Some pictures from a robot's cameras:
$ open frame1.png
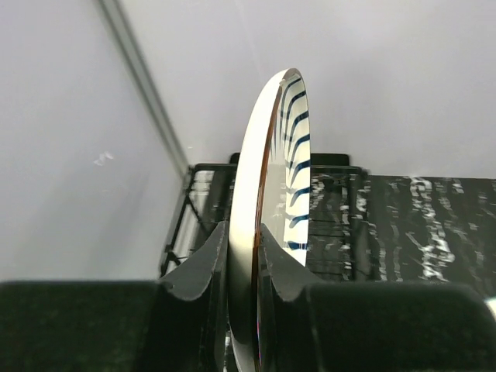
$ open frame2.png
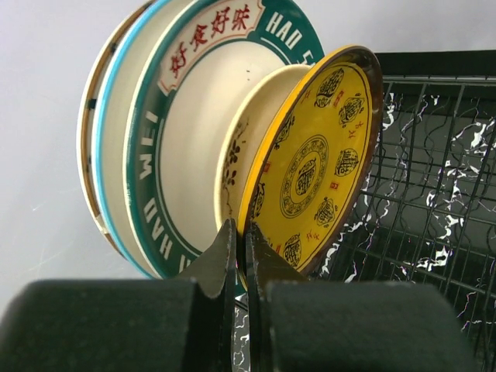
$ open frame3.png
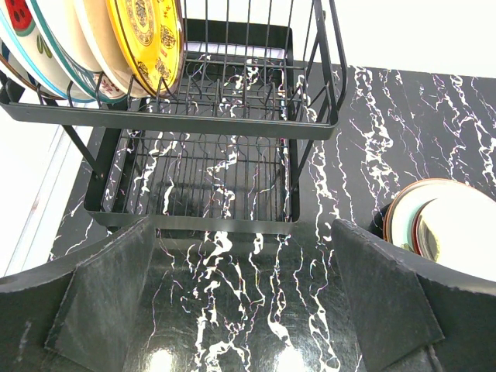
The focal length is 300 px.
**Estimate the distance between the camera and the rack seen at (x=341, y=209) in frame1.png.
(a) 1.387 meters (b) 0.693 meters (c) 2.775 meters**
b

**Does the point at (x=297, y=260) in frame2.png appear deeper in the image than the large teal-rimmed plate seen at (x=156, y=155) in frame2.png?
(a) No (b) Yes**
b

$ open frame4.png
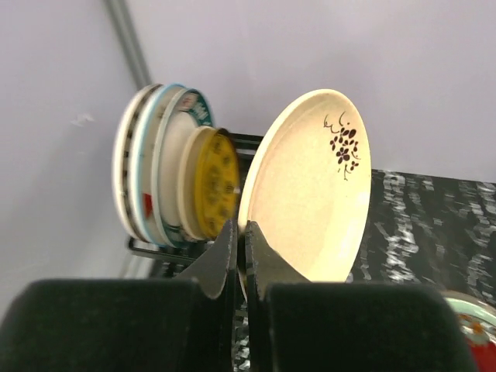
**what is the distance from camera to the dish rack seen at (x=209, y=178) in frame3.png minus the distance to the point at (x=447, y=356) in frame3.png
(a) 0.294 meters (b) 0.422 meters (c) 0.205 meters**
b

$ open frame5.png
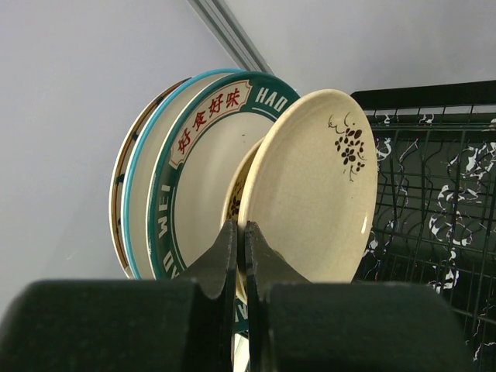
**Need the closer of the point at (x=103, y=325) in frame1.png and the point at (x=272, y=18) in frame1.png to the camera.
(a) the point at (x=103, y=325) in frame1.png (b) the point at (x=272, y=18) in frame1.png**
a

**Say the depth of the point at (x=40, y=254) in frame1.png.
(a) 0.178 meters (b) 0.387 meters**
b

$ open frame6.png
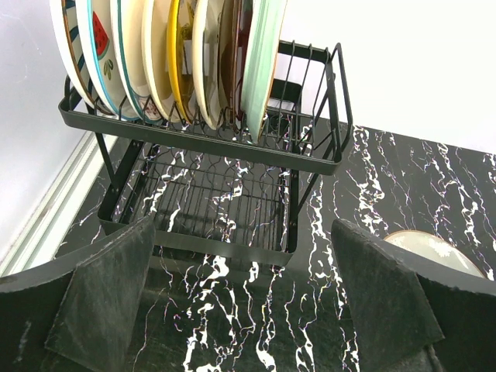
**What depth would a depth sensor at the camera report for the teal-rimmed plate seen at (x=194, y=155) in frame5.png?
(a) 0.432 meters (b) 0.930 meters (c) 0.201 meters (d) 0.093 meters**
c

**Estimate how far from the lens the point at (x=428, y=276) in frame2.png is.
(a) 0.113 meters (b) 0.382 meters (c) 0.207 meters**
b

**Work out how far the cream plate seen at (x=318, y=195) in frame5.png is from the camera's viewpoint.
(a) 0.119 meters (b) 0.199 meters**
b

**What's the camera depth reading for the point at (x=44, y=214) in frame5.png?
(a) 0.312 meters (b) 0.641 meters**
a

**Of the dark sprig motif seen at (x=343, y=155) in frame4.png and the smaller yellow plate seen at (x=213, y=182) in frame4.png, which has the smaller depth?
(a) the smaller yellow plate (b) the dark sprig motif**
b

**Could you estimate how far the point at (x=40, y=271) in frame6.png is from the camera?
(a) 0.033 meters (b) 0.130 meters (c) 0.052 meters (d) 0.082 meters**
d

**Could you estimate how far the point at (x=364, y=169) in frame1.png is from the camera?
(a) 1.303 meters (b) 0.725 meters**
b

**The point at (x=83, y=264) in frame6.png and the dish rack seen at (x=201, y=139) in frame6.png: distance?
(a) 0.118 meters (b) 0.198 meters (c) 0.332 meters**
b

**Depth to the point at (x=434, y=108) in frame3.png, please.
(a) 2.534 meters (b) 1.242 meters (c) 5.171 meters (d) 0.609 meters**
d

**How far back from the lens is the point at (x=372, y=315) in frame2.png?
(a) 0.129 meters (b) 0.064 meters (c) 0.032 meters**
c

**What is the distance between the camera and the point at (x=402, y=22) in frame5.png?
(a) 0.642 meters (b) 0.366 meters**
b

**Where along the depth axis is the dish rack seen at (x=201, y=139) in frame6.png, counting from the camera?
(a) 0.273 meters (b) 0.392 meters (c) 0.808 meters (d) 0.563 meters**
a

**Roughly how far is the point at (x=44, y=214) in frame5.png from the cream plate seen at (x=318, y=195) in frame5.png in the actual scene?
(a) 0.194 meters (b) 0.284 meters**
b

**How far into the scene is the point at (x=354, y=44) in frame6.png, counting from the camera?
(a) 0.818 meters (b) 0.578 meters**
b

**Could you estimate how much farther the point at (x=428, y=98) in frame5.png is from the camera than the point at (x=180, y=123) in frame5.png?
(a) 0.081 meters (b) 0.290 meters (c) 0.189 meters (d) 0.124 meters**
b

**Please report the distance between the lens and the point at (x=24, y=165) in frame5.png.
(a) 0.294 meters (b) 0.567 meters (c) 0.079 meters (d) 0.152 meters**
a

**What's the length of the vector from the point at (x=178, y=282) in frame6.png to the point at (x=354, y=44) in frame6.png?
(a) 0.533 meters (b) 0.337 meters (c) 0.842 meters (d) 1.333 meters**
a

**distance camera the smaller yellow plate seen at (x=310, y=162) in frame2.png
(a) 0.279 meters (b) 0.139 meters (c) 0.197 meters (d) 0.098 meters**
c

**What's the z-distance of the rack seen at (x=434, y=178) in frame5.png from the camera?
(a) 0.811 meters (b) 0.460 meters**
b

